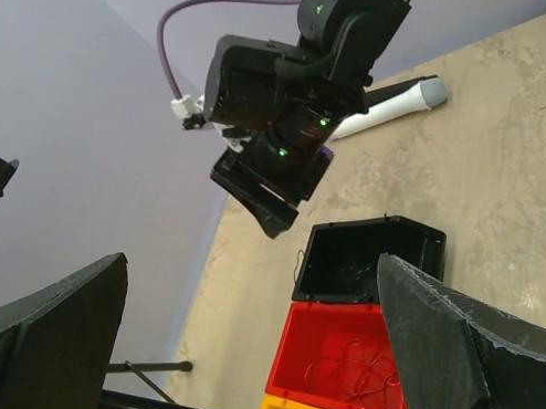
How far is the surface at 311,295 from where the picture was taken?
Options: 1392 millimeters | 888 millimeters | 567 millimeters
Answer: 567 millimeters
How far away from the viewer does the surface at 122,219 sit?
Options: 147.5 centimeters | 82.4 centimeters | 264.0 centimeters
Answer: 82.4 centimeters
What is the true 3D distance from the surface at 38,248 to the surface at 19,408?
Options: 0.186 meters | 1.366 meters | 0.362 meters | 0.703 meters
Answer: 0.703 meters
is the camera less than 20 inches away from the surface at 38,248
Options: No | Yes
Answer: No
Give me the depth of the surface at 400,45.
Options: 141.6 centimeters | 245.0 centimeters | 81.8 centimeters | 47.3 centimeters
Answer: 81.8 centimeters
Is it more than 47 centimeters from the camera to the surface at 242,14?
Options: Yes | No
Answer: Yes
